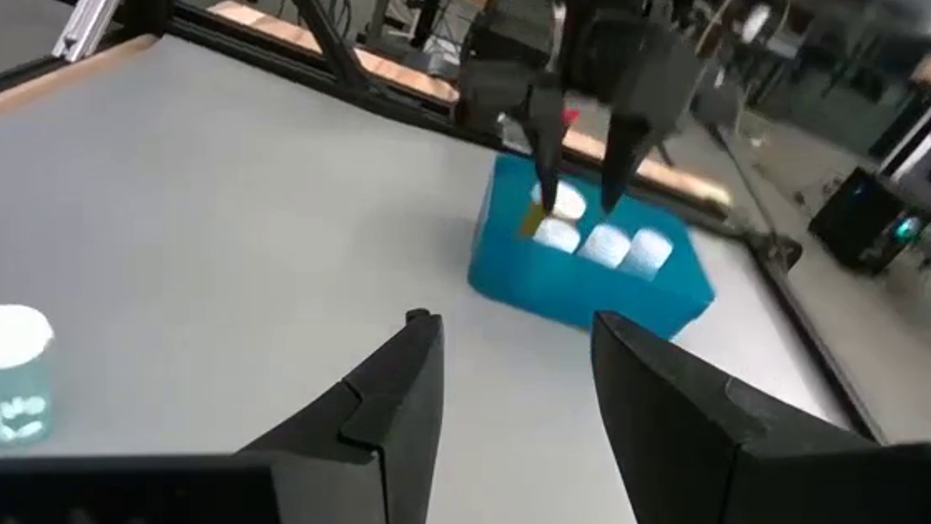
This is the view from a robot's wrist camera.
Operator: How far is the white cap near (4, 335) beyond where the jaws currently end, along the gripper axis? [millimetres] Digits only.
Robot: 89
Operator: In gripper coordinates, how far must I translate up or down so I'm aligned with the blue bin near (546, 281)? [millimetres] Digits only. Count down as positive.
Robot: 111
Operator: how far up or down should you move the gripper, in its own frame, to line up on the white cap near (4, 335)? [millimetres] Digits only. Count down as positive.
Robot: 48
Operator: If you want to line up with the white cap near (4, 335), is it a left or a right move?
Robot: left
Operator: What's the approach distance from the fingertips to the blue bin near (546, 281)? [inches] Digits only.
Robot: 11.2
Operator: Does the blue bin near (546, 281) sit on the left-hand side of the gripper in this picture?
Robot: no
